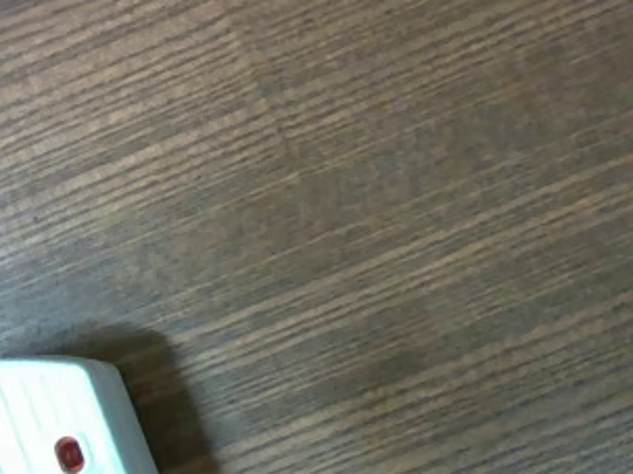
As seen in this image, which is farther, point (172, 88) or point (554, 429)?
point (172, 88)

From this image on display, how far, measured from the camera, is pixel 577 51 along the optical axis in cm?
16.3

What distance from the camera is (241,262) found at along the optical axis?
6.33 inches

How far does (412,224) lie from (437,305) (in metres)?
0.020

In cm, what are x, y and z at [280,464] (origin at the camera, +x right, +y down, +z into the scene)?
(-0.8, 5.2, 15.2)

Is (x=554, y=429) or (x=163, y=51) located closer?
(x=554, y=429)

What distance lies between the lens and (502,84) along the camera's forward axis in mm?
163

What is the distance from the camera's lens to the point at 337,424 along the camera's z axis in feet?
0.499

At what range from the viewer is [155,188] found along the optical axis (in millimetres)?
166

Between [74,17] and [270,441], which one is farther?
[74,17]

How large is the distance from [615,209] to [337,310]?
6.9cm

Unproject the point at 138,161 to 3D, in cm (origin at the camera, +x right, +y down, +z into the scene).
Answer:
(-4.2, -1.8, 16.7)

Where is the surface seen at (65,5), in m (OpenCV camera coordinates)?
(-0.061, -0.057, 0.175)

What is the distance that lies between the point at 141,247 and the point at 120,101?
3.6cm

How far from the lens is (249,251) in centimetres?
16.1

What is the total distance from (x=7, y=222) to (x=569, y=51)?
5.55 inches

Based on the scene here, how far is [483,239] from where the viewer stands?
0.157 metres

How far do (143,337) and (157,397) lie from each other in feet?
0.048

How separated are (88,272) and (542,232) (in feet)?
0.351

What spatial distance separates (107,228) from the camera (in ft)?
0.541

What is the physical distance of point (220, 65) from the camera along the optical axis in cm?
16.9
